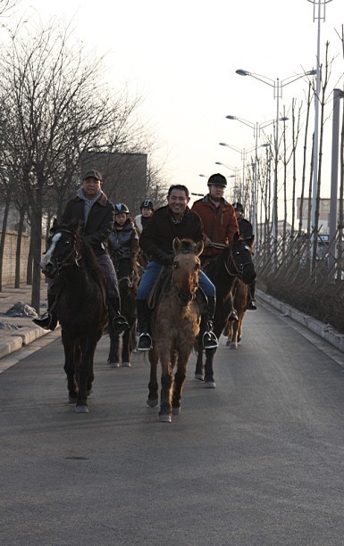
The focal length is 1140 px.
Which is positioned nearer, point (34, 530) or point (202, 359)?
point (34, 530)

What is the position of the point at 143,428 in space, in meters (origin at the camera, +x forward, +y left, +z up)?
(10.29, 0.26, -1.40)

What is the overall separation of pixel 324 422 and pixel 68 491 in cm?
398

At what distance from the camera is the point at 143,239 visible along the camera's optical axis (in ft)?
38.8

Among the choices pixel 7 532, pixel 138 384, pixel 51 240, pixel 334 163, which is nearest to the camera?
pixel 7 532

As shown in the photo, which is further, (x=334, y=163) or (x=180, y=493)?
(x=334, y=163)

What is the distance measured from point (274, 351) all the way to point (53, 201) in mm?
23367

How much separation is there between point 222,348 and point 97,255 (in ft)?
23.6

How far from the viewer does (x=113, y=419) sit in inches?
425

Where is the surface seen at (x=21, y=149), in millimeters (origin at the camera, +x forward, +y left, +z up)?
(27625, 3626, 2989)

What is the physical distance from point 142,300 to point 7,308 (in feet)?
55.9

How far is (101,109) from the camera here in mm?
30156

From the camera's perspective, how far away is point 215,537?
6.41 meters

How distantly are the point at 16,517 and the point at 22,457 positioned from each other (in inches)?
78.6

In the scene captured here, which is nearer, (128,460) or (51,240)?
(128,460)

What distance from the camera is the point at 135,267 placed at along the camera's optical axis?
16469 millimetres

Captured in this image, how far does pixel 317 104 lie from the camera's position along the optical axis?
35.4 metres

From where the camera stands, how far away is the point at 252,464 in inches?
341

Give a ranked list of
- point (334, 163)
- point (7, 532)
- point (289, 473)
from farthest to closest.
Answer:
point (334, 163) → point (289, 473) → point (7, 532)

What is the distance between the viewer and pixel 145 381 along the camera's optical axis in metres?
14.0

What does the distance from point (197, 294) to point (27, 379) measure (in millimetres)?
3262

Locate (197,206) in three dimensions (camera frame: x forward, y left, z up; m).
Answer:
(14.30, -0.32, 0.83)

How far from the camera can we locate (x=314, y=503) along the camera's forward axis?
24.0 ft
